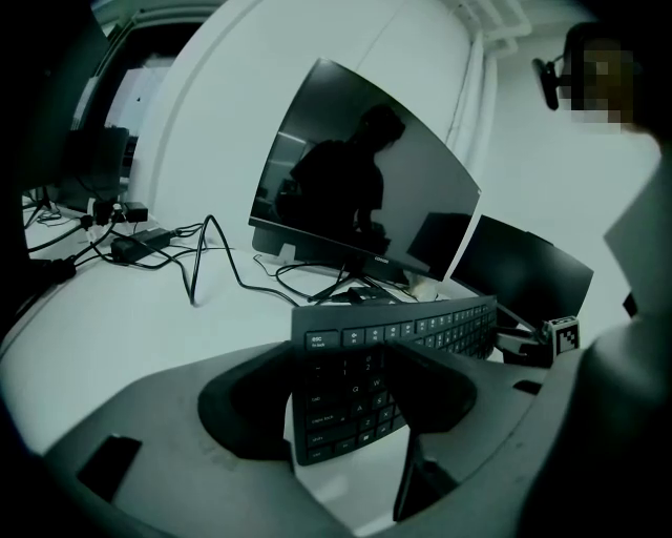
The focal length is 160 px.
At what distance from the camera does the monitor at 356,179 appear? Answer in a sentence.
Measured from the camera, the monitor at 356,179 is 292 millimeters away.
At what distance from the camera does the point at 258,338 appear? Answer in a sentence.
Measured from the camera, the point at 258,338 is 185 millimeters away.
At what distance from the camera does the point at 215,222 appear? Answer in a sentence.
Measured from the camera, the point at 215,222 is 204 millimeters away.
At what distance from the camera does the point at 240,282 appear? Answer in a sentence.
Measured from the camera, the point at 240,282 is 264 millimeters away.
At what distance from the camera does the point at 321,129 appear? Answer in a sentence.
Measured from the camera, the point at 321,129 is 232 millimeters away.
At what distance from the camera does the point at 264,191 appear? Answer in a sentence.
Measured from the camera, the point at 264,191 is 250 millimeters away.
